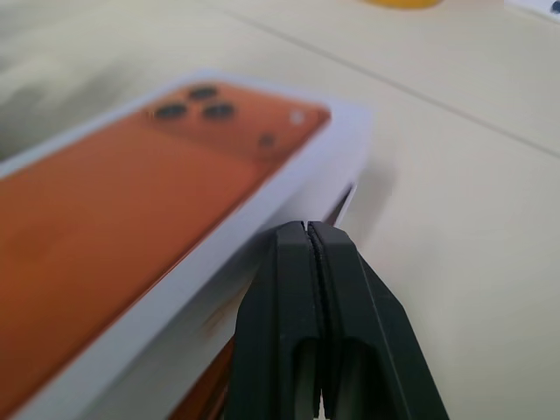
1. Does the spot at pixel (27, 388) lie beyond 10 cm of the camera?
no
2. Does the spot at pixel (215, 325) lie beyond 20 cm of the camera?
no
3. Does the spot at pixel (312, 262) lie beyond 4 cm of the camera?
yes
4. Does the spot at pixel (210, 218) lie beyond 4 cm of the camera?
yes
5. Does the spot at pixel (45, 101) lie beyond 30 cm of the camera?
no
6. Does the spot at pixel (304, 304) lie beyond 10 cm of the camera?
no
